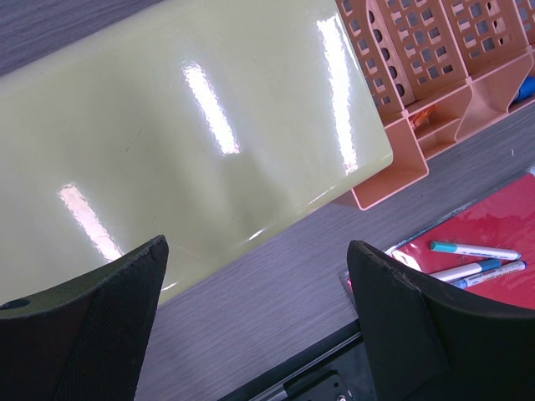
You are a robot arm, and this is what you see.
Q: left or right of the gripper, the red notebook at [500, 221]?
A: That's right.
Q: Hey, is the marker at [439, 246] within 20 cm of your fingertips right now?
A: Nope.
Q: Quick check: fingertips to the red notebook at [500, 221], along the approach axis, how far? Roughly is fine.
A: It's 0.18 m.
